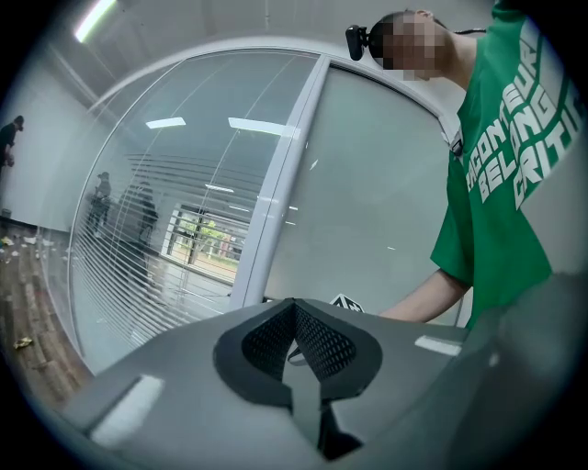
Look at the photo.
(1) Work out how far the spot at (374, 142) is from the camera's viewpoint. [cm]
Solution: Around 42.7 centimeters.
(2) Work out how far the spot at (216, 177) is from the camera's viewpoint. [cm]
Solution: Around 34.1 centimeters.
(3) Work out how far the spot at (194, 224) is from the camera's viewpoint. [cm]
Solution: Around 32.1 centimeters.
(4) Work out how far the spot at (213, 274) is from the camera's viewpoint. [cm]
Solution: Around 31.0 centimeters.
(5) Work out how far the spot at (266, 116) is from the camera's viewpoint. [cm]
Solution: Around 37.9 centimeters.
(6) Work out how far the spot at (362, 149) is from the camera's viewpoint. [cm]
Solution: Around 41.8 centimeters.
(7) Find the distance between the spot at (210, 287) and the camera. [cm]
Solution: Around 30.5 centimeters.
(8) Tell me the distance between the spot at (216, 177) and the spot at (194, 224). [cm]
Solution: Around 14.1 centimeters.
